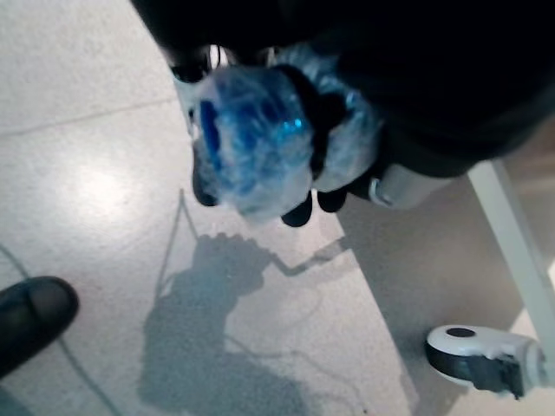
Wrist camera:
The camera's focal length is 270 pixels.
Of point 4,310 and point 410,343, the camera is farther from point 410,343.
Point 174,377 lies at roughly 33 cm from the camera.
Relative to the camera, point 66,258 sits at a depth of 31 cm.
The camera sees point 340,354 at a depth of 43 cm.
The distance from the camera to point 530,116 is 7 cm.
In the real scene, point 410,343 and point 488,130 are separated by 52 cm, point to point.
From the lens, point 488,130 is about 7 cm away.
